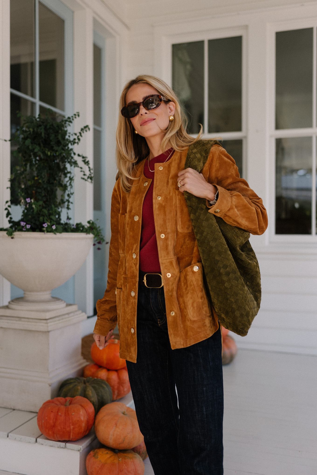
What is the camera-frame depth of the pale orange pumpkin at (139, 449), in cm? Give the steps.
Edge pixels: (137, 445), (146, 458)
True size across the view ≈ 6.9 cm
Apparent size = √((146 - 137)² + (458 - 445)²) = 16 px
Focal length ≈ 390 px
Distance = focal length × true size / apparent size = 390 × 6.9 / 16 = 168.2 cm
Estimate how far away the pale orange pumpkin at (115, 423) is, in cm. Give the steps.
Edge pixels: (94, 425), (138, 425)
True size across the view ≈ 18.9 cm
Apparent size = 138 - 94 = 44 px
Distance = focal length × true size / apparent size = 390 × 18.9 / 44 = 167.5 cm
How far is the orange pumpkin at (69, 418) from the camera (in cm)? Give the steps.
Edge pixels: (37, 418), (94, 418)
True size across the view ≈ 24.1 cm
Apparent size = 94 - 37 = 57 px
Distance = focal length × true size / apparent size = 390 × 24.1 / 57 = 164.9 cm
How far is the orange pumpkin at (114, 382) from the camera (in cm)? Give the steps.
Edge pixels: (94, 377), (128, 377)
True size across the view ≈ 18.9 cm
Apparent size = 128 - 94 = 34 px
Distance = focal length × true size / apparent size = 390 × 18.9 / 34 = 216.8 cm
